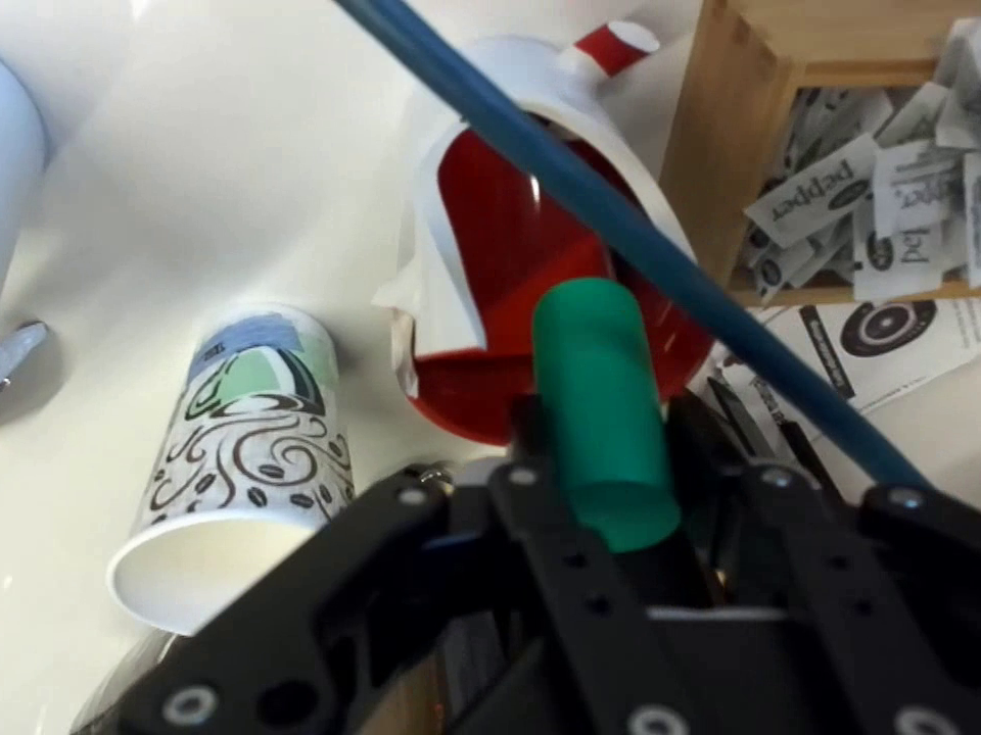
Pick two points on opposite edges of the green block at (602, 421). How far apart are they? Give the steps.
True size ≈ 6.6 cm
Opposite edges: (575, 279), (627, 551)
Size in pixels = sqrt((627 - 575)^2 + (551 - 279)^2) = 277 px
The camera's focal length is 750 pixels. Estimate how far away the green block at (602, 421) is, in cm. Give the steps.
Depth = focal length * true size / size in pixels = 750 * 6.6 / 277 = 17.9 cm
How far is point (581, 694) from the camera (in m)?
0.07
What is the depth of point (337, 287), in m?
0.32
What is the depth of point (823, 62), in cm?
20.2
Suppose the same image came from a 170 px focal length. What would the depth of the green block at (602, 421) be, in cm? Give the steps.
Depth = focal length * true size / size in pixels = 170 * 6.6 / 277 = 4.1 cm
